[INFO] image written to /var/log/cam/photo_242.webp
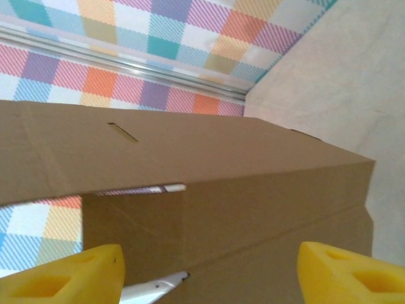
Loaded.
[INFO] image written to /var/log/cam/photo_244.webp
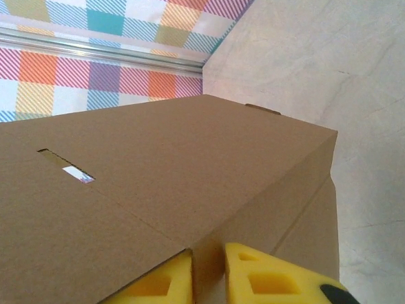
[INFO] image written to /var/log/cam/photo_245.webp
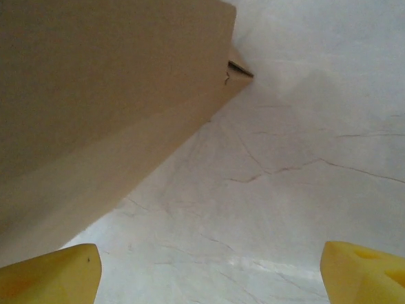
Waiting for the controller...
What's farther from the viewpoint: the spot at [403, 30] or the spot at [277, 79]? the spot at [277, 79]
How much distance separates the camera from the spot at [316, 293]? 16.5 centimetres
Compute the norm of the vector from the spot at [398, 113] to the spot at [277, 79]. 6.9 centimetres
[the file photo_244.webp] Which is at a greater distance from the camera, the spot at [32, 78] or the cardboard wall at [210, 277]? the spot at [32, 78]
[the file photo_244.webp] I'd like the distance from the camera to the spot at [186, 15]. 67.3 centimetres
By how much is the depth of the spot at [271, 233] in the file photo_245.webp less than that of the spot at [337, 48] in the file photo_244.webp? 17.9 centimetres
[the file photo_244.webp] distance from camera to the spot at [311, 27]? 40.7 centimetres
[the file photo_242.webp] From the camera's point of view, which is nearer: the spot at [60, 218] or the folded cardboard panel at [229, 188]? the folded cardboard panel at [229, 188]
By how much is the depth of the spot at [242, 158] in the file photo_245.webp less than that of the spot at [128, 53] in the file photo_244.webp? 64.0 centimetres
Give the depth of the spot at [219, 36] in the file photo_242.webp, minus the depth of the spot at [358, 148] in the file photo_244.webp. 37.5 centimetres
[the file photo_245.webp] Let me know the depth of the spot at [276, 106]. 17.3 centimetres
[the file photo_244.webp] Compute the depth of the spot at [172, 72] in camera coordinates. 89.7 centimetres
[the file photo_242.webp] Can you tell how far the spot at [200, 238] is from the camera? 12.1 centimetres
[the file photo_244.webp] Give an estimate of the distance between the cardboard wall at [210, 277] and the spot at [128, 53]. 84.9 centimetres
